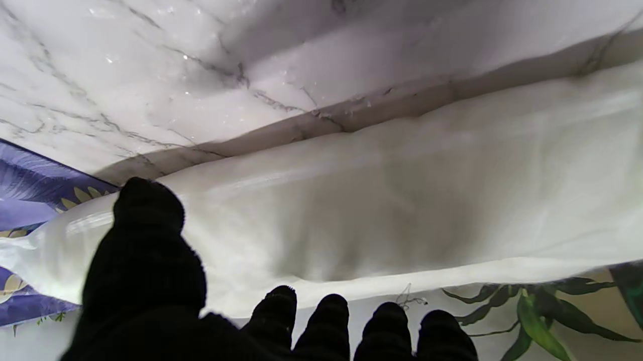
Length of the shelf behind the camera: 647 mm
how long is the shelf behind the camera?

The shelf is 647 mm long.

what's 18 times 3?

54

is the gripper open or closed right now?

It's open, with the thumb held well apart from the other fingers.

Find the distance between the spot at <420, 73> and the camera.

~13.7 centimetres.

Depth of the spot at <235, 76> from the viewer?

~12.8 centimetres.

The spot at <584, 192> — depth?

~12.5 centimetres.

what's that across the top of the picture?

It's a pale surface with grey marble-style veining.

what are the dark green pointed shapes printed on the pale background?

printed leaves

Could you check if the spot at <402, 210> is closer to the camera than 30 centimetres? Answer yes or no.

Yes.

